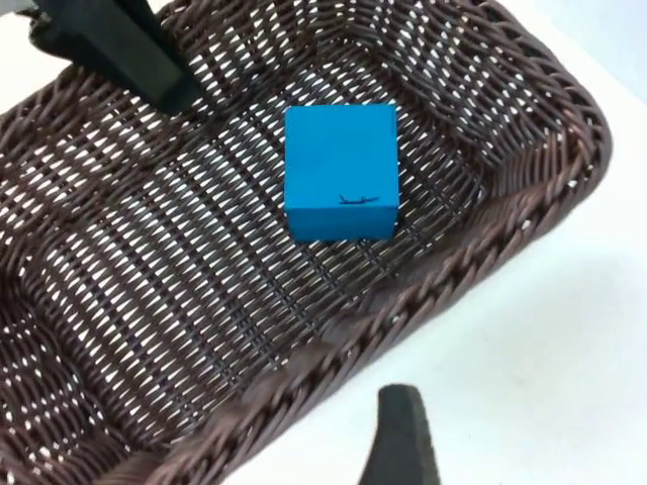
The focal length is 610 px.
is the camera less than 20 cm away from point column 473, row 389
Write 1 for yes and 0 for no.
0
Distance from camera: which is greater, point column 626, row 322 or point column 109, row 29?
point column 626, row 322
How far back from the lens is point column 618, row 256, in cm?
50.5 cm
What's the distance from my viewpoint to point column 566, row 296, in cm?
49.2 cm
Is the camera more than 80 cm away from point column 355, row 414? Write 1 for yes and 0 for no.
0
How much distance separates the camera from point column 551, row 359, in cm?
47.2 cm
